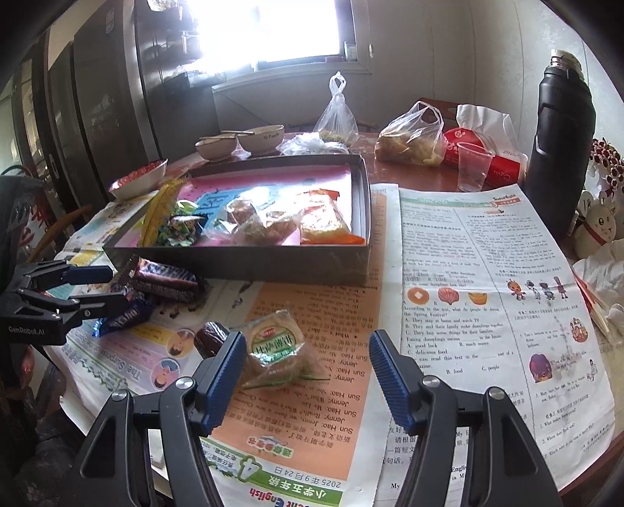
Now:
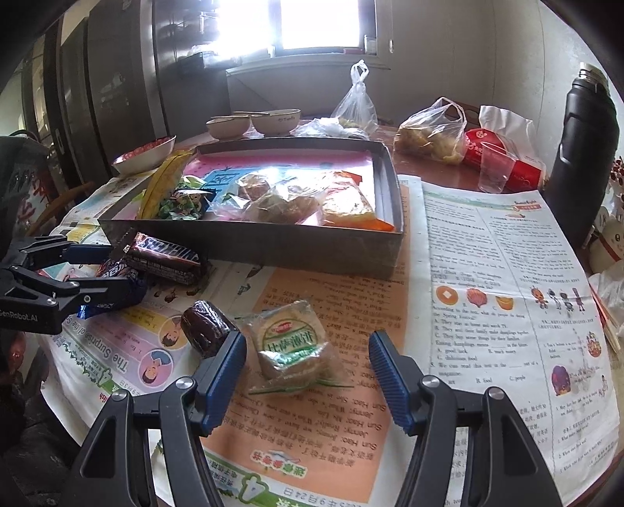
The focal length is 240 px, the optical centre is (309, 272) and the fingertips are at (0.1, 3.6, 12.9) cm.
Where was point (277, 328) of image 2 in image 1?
[263, 334]
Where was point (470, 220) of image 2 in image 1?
[446, 222]
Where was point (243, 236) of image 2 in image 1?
[234, 257]
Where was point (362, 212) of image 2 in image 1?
[334, 228]
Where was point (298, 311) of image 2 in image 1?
[279, 319]
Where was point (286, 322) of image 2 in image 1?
[270, 328]
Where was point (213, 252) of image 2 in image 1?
[209, 272]
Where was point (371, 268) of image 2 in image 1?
[346, 277]
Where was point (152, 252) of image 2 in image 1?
[155, 276]
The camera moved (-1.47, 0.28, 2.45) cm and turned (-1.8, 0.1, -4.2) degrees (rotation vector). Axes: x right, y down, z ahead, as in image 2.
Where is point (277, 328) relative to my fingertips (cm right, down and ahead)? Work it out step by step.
Match in image 1: (263, 334)
Lens distortion: too large to triangulate
Depth ≈ 11.6 cm
Right of the camera = (x - centre x) * depth / focal length = (277 - 309) * 11.6 / 240 = -1.5 cm
Down from the camera = (y - centre y) * depth / focal length = (328 - 272) * 11.6 / 240 = 2.7 cm
Offset = (right, down, depth) - fingertips = (-1.5, 2.7, 11.6) - (0.1, 3.6, 12.9) = (-1.6, -0.9, -1.3) cm
If I closed now, would that point be between the fingertips? maybe
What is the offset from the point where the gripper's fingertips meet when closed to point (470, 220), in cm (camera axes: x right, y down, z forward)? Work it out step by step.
Match in image 1: (446, 222)
Lens distortion: too large to triangulate
Depth ≈ 22.3 cm
Right of the camera ≈ 18.2 cm
Down from the camera ≈ -5.9 cm
Offset = (right, down, depth) - fingertips = (18.2, -5.9, 22.3) - (0.1, 3.6, 12.9) = (18.1, -9.5, 9.4) cm
If I closed now, would that point be between the fingertips? no
